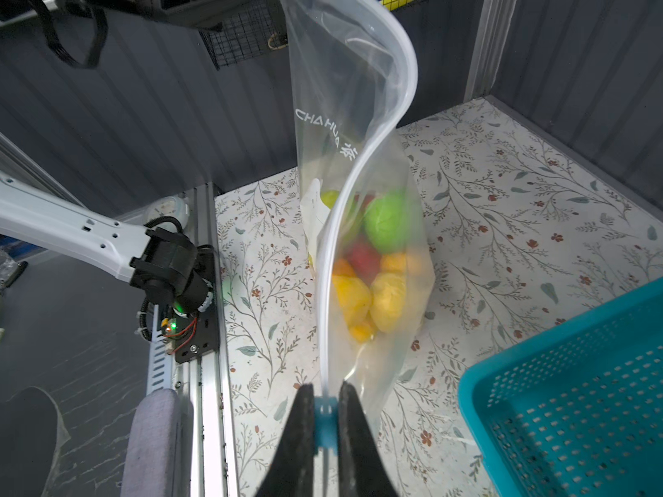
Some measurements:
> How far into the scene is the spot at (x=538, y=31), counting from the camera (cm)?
Maybe 55.8 cm.
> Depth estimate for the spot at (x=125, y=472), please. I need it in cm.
Somewhere near 34.3 cm.
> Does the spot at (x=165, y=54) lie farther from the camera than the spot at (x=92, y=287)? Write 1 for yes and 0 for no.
0
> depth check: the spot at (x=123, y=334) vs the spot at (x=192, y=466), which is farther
I think the spot at (x=123, y=334).
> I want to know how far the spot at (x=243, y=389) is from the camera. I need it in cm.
Close to 40.9 cm.
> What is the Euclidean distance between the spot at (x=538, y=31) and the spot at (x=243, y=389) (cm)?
Roughly 82.7 cm in a straight line.
